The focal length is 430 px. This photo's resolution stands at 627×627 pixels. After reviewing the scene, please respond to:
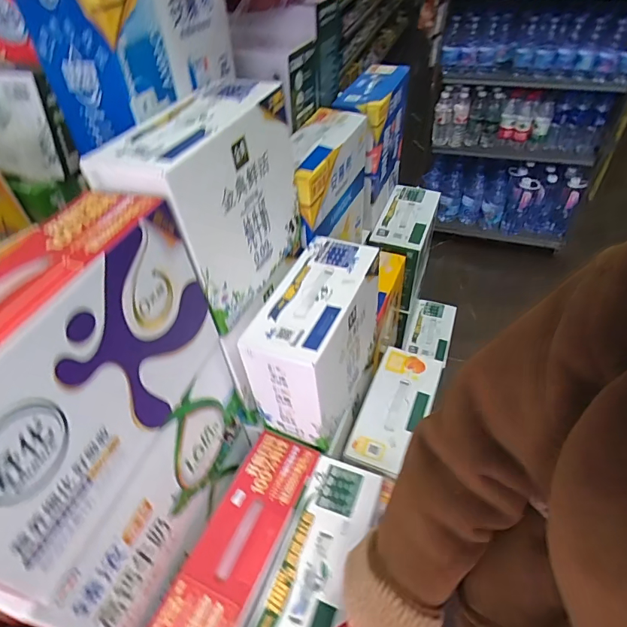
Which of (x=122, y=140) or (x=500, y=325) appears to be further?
(x=500, y=325)

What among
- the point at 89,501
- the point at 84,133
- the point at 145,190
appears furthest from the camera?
the point at 84,133

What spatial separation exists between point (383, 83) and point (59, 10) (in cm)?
68.0

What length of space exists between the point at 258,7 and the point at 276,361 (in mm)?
587

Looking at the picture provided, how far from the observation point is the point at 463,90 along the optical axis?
5.299 feet

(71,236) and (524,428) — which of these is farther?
(71,236)

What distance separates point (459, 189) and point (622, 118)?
23.80 inches

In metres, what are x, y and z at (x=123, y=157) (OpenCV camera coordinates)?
(-0.204, -0.168, 0.465)

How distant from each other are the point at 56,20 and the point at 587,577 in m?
0.69

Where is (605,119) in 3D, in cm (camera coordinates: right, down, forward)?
(103.0, -68.3, 152.4)

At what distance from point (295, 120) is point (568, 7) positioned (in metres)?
1.18

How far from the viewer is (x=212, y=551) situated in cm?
60.7

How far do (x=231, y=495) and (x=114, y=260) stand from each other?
1.380 feet

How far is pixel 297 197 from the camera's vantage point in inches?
27.26

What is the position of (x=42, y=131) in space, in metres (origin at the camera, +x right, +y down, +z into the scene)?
(-0.564, -0.379, 0.898)

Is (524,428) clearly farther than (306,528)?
No

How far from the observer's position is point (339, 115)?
0.81m

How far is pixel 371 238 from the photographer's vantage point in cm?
105.6

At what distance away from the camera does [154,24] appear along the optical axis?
0.51m

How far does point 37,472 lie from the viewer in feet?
1.16

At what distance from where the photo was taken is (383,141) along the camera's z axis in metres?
0.96

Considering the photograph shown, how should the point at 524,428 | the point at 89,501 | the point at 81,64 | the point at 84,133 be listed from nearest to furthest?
the point at 524,428 < the point at 89,501 < the point at 81,64 < the point at 84,133

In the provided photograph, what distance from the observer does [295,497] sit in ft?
2.14
